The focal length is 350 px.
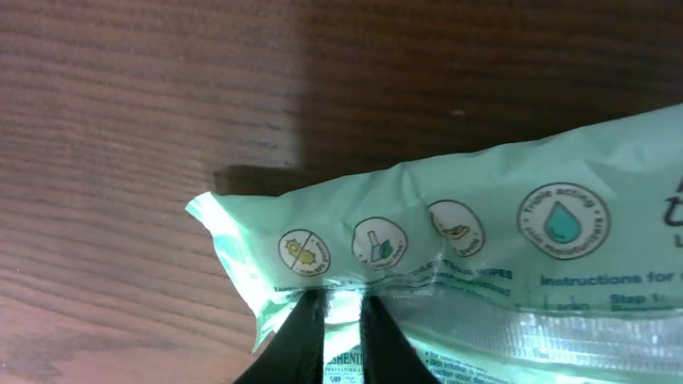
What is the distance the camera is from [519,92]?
7.7 centimetres

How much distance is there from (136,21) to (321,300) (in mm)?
87

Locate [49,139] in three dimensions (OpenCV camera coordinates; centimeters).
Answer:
(-9.1, -1.6, 10.6)

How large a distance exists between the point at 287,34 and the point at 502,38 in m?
0.05

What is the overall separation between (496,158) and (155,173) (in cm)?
9.5

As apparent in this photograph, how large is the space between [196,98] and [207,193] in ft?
0.09

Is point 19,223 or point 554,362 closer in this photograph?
point 554,362

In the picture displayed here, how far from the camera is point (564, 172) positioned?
0.241ft

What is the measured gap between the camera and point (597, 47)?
0.07m

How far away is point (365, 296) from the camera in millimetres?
92

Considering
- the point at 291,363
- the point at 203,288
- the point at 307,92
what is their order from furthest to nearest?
the point at 203,288, the point at 307,92, the point at 291,363

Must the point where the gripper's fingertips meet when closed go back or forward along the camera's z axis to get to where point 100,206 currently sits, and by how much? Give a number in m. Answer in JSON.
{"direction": "forward", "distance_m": 0.018}

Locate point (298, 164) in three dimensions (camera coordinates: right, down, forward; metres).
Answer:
(-0.012, -0.007, 0.094)

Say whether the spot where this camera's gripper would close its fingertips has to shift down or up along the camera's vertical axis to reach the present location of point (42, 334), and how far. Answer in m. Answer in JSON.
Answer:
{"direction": "down", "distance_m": 0.027}

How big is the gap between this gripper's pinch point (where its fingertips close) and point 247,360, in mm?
58

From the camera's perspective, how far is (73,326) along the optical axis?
14.2cm

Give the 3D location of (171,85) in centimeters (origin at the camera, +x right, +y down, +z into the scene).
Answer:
(-4.6, -2.8, 9.2)

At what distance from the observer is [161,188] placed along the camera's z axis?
0.11 meters

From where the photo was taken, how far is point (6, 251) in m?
0.13

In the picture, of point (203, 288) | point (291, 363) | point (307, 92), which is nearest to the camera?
point (291, 363)

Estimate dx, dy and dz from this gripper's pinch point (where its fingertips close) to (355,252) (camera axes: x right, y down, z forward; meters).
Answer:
(0.004, -0.019, -0.008)

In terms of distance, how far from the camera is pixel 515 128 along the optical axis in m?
0.08

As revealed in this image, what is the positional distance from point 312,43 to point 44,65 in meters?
0.08

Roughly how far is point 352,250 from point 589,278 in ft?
0.18

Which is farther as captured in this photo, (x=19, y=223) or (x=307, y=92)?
(x=19, y=223)

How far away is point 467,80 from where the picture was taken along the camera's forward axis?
78 millimetres
